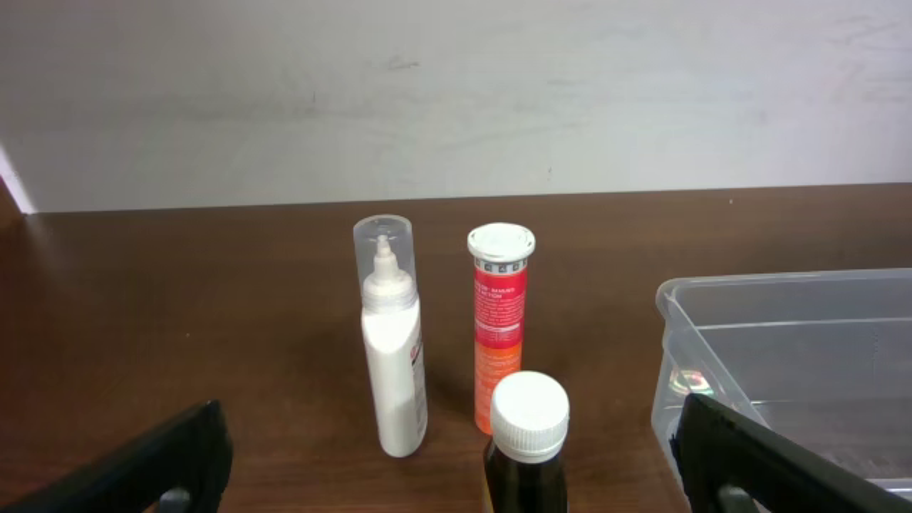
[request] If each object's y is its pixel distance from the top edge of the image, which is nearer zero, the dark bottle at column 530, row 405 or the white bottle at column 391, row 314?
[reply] the white bottle
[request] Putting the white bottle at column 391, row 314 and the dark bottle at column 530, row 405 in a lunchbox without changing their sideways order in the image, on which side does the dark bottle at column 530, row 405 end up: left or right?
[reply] right
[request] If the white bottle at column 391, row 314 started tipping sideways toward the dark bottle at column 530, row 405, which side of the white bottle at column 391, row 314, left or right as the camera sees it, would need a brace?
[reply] right
